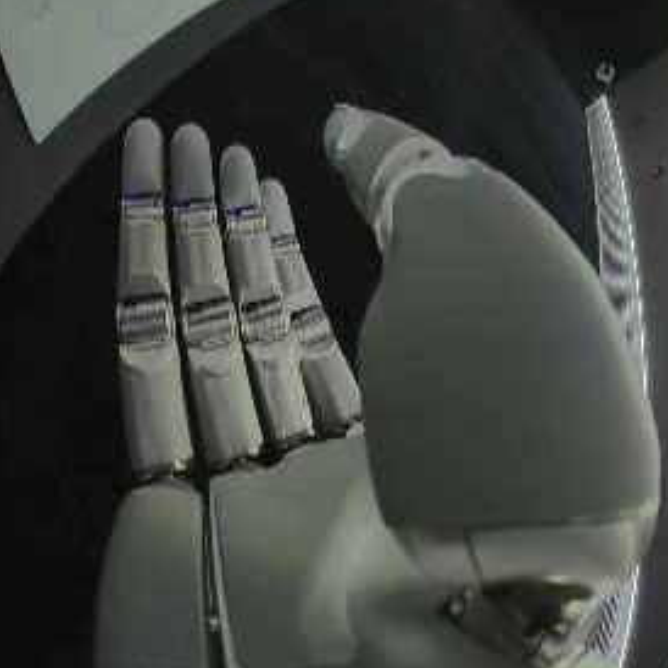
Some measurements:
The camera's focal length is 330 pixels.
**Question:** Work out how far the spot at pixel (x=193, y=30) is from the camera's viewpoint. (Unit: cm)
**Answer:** approx. 25.0 centimeters

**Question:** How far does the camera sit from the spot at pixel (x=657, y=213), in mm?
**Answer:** approx. 1419 millimeters

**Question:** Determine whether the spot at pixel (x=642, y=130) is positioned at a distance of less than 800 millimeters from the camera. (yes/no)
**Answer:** no

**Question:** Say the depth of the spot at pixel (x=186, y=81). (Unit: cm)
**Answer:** approx. 26.6 centimeters

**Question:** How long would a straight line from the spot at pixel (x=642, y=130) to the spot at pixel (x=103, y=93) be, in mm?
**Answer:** approx. 3101 millimeters

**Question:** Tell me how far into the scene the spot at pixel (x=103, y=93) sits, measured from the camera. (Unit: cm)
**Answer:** approx. 20.3 centimeters

